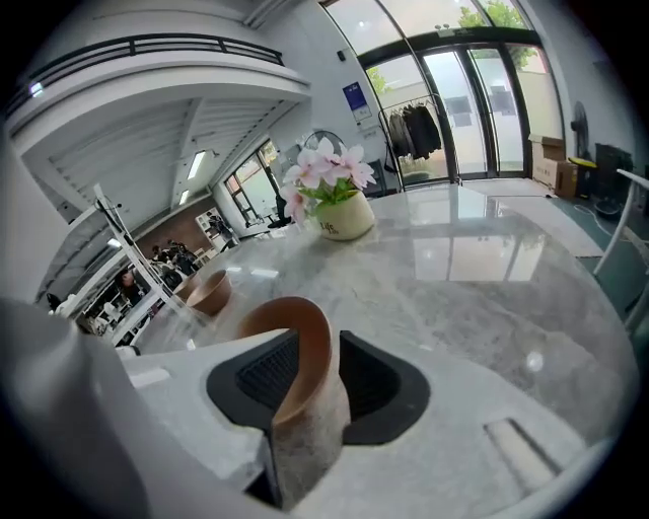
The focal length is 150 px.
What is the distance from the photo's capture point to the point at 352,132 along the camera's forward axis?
2.319m

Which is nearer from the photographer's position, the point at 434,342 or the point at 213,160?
the point at 434,342

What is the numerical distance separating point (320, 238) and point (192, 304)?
33.3 cm

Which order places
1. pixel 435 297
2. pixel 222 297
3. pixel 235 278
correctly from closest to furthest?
1. pixel 435 297
2. pixel 222 297
3. pixel 235 278

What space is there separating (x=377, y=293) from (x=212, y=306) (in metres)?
0.313

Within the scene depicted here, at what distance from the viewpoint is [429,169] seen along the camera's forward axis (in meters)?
2.355

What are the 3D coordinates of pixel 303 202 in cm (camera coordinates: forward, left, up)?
(24.9, 2.8, 9.1)

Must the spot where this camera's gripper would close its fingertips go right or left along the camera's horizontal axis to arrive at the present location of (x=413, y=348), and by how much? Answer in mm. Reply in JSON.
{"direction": "right", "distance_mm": 87}

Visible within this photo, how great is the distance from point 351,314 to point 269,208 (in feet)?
16.193

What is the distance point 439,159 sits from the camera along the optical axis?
213.9cm

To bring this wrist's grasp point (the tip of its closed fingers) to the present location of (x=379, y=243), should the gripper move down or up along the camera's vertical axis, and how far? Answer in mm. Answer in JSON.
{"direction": "up", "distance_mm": 74}

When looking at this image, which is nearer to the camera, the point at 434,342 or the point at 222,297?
the point at 434,342

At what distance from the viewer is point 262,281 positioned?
0.317 m

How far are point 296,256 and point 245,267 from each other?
0.193 meters

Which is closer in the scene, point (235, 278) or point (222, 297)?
point (222, 297)

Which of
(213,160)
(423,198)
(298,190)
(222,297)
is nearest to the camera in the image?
(298,190)

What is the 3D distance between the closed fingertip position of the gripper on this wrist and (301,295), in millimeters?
125

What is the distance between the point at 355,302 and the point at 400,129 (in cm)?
290.1

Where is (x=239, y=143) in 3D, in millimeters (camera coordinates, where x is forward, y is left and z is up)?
(3431, 2254, 3154)

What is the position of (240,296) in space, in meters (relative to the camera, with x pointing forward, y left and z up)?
(0.300, 0.170, -0.086)

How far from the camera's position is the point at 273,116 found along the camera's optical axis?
8.609 ft

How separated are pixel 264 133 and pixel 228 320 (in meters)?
4.441

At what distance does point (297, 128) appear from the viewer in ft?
8.769

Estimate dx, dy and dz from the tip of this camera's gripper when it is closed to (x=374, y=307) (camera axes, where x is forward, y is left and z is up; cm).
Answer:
(5.4, -6.7, -0.4)

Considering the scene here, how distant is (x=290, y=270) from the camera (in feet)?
1.008

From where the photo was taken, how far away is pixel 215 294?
0.267 meters

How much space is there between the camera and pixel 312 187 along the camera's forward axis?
8.58 inches
